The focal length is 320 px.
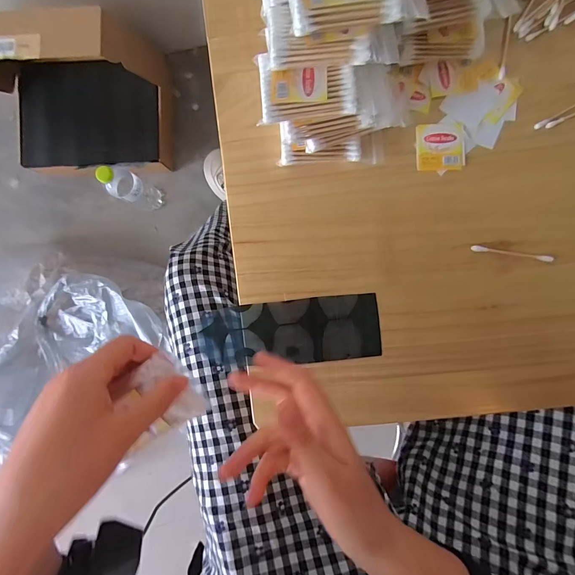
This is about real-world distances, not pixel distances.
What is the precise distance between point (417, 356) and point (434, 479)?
0.163m

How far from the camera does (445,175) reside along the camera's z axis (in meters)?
0.305

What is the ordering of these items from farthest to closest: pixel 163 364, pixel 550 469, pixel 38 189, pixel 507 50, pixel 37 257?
pixel 38 189
pixel 37 257
pixel 550 469
pixel 507 50
pixel 163 364

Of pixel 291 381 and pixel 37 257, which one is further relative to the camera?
pixel 37 257

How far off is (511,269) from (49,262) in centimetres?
86.8

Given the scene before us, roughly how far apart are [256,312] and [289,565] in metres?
0.230

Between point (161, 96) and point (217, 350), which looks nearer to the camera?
point (217, 350)

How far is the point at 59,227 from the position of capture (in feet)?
2.677

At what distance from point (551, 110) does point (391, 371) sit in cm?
28.2

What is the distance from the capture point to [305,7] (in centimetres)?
20.8

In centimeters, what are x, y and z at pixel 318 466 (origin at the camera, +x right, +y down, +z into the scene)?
(1.9, 11.6, 21.5)

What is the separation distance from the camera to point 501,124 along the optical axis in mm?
305

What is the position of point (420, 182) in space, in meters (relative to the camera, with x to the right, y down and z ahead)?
(0.123, -0.099, 0.304)

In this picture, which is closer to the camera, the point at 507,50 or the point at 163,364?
the point at 163,364

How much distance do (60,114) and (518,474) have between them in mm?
1020

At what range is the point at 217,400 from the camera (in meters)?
0.327

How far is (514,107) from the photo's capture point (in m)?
0.305

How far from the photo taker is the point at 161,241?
0.836 m

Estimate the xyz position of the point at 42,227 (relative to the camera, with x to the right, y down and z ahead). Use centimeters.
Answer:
(-66.2, -16.1, 81.3)

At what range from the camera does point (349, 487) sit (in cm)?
21.4

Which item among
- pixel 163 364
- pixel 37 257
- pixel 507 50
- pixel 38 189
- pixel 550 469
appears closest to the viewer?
pixel 163 364

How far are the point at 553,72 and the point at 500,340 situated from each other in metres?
0.252

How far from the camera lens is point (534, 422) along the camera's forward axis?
0.353 m
